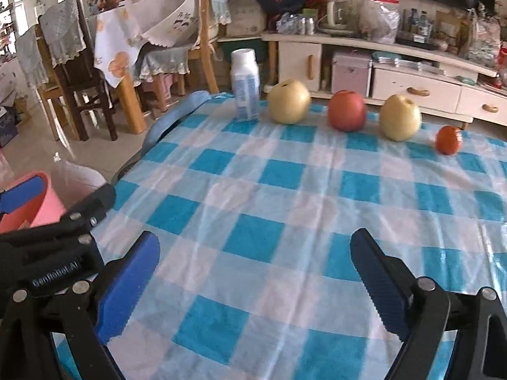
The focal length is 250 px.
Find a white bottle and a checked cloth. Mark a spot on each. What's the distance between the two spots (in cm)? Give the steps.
White bottle: at (245, 90), depth ≈ 43.9 cm
Checked cloth: at (296, 204), depth ≈ 30.3 cm
Difference in the image plane ≈ 19.5 cm
Depth difference = 43.9 − 30.3 = 13.6 cm
Total distance = √(difference in the image plane² + depth difference²) = √(19.5² + 13.6²) = 23.8 cm
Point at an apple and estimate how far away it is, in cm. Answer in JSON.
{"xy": [346, 110], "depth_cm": 39.8}
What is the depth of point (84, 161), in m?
1.26
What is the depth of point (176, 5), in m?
1.22
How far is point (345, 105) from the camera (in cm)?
39.8
